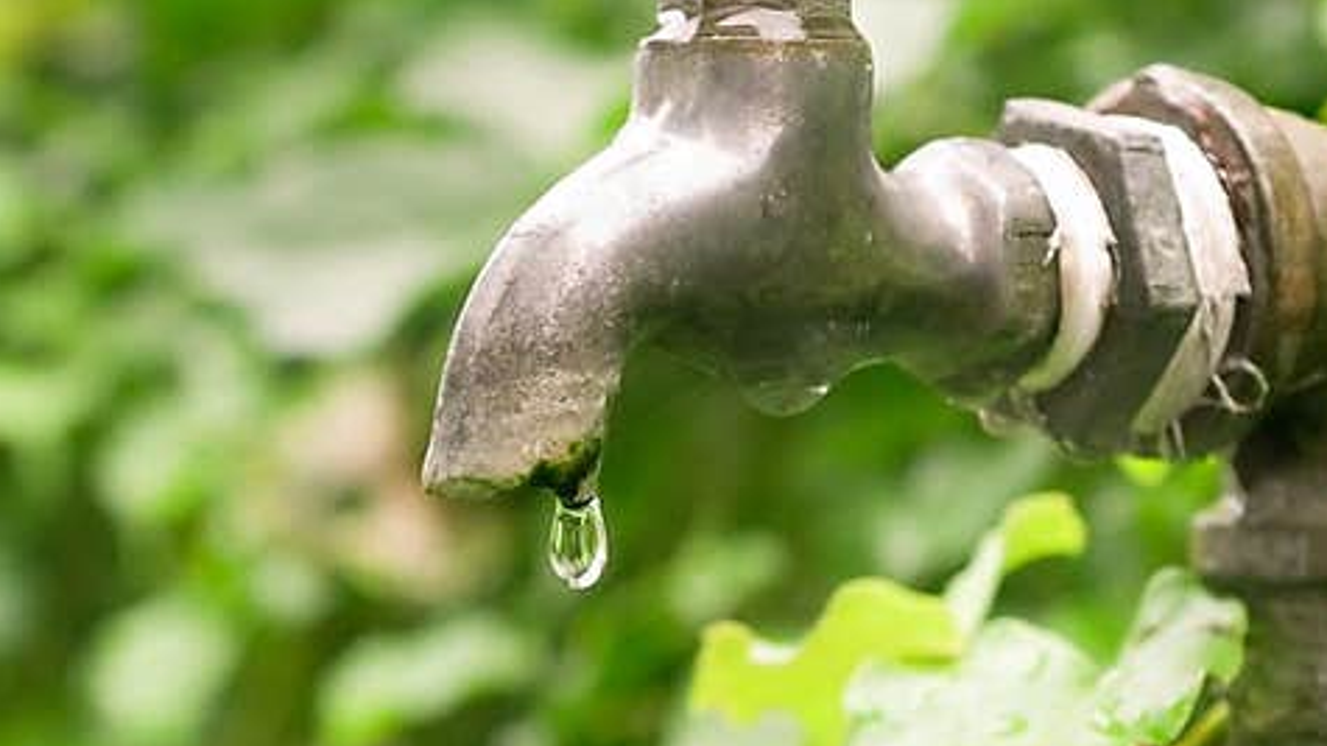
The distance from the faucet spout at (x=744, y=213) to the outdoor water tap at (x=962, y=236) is 3.2 cm.
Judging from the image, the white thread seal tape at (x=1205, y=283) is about 3.5 cm long.
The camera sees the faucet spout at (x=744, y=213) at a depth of 56.3 cm.
